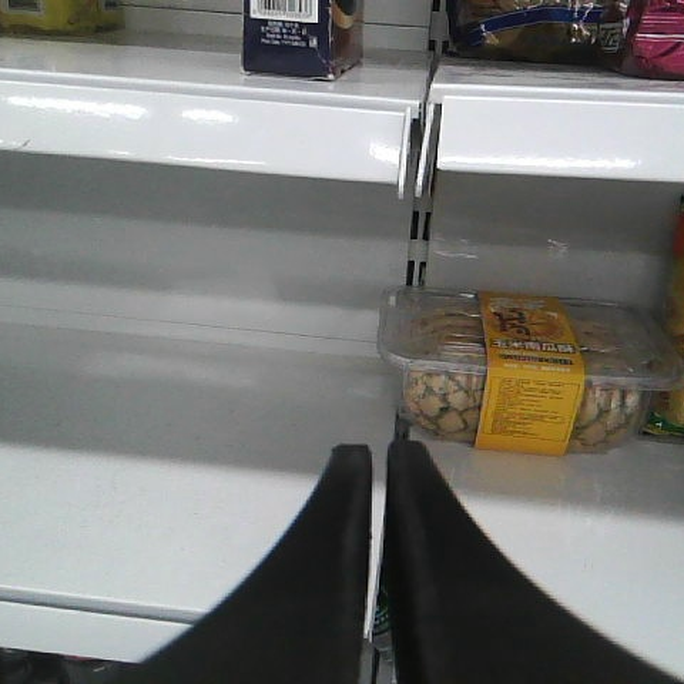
left or right to line up w/ the yellow label?
A. left
B. right
Answer: B. right
left or right of the jaws: the cookies
A. right
B. left
Answer: B. left
Checking: how far is the cookies from my camera right now?
A. 626 mm
B. 1231 mm
C. 318 mm
Answer: C. 318 mm
